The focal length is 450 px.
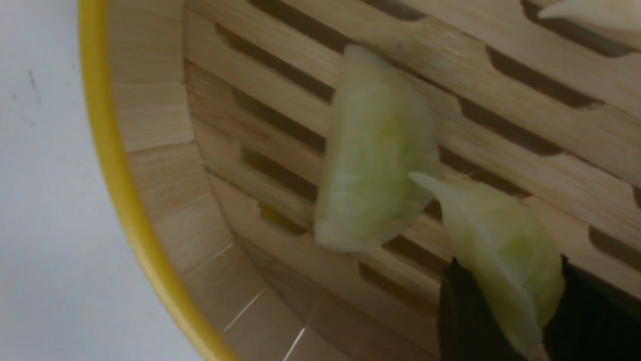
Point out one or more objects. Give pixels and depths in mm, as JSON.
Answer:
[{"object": "pale green dumpling", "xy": [500, 241], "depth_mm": 102}]

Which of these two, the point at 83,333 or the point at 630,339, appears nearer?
the point at 630,339

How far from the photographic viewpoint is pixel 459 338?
8.3cm

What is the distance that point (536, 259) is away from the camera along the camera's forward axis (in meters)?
0.104

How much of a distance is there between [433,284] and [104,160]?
0.350 feet

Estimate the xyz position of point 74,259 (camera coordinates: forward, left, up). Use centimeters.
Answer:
(20.9, 11.2, -3.2)

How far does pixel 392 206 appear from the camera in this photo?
0.135 metres

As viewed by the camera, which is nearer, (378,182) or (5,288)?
(378,182)

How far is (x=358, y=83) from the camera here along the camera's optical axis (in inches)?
4.98

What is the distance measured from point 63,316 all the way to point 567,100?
0.747 feet

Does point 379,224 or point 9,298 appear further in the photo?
point 9,298

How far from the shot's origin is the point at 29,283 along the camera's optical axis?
0.716 feet

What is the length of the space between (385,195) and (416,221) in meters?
0.014

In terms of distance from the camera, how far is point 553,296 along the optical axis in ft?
0.350

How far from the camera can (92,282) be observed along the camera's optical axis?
0.686 ft

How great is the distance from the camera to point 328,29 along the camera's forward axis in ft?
0.447

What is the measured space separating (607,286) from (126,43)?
0.142 metres

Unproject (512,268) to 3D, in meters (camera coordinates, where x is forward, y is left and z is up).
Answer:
(0.101, -0.042, -0.017)
